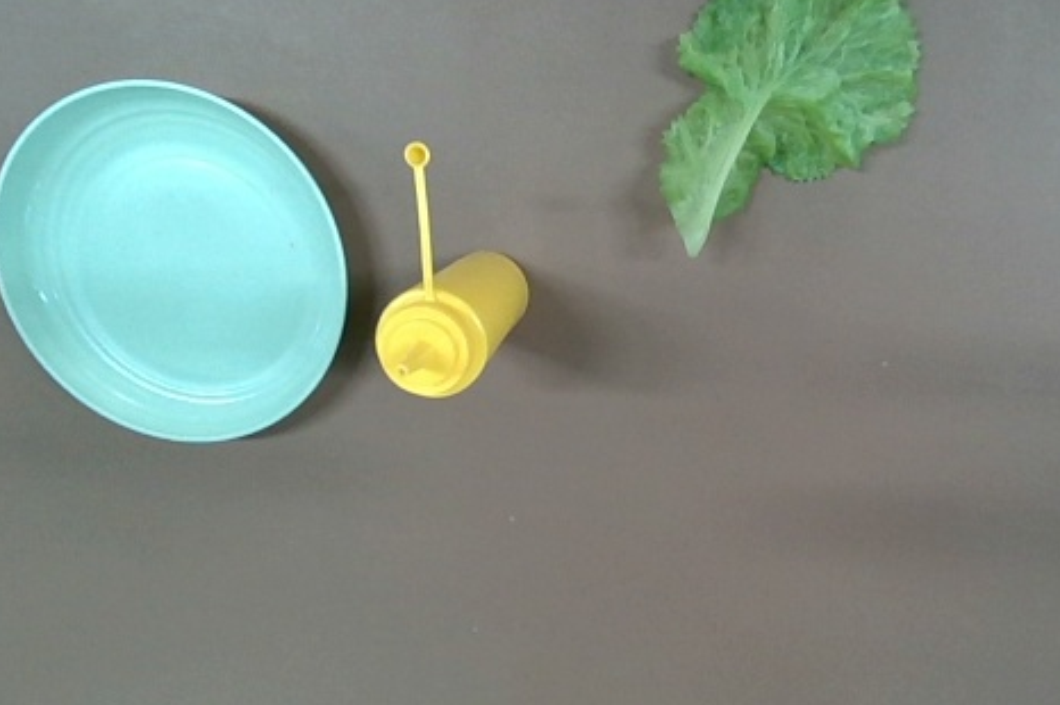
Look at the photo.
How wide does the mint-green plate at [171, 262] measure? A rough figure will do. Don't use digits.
Twenty centimetres
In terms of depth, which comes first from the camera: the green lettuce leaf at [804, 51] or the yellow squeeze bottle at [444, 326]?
The yellow squeeze bottle
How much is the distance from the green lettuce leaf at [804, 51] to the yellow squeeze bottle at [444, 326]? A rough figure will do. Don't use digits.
Twenty-four centimetres
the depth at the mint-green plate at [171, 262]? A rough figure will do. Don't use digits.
Fifty centimetres
